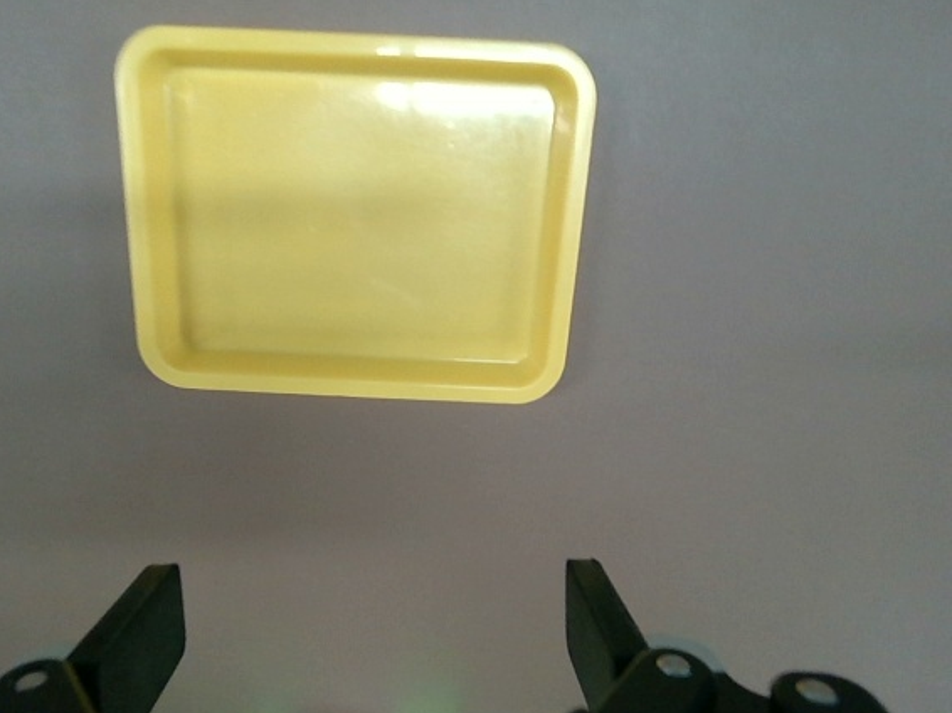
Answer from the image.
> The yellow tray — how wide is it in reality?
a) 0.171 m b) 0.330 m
b) 0.330 m
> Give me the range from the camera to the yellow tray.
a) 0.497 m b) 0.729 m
a) 0.497 m
